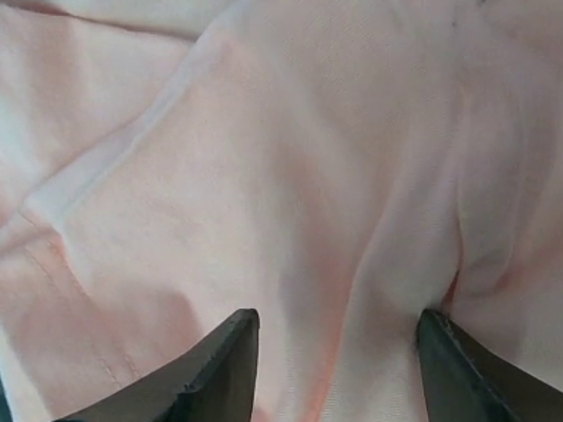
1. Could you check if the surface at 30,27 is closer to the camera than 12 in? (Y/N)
Y
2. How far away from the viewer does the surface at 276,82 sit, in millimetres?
I'd estimate 150 mm.
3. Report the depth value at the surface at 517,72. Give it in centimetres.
Estimated at 12.7 cm.
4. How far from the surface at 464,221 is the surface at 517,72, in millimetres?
It comes to 37 mm.
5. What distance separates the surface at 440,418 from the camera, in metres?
Close to 0.118 m.
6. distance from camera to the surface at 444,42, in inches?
Somewhere near 5.2 in.
